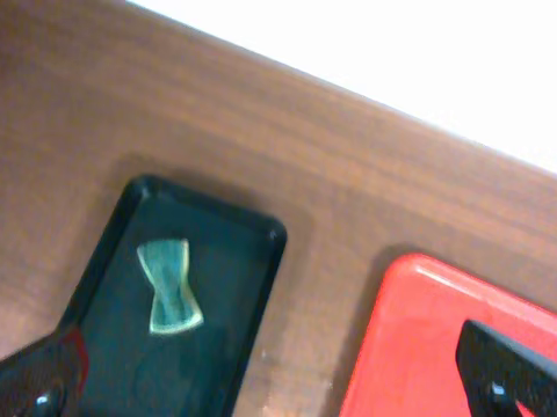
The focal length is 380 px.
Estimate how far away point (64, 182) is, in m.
0.442
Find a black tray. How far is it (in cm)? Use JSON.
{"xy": [228, 336], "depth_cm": 41.3}
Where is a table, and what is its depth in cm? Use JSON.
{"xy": [274, 393], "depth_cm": 40.3}
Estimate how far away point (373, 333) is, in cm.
43.3
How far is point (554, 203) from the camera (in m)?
0.544
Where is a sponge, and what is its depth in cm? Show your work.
Location: (170, 304)
Endpoints: (162, 238), (178, 332)
Size in pixels = sqrt((178 - 162)**2 + (332 - 238)**2) = 95 px
True size ~ 10.0 cm
Distance = focal length * true size / size in pixels = 380 * 10.0 / 95 = 40.0 cm
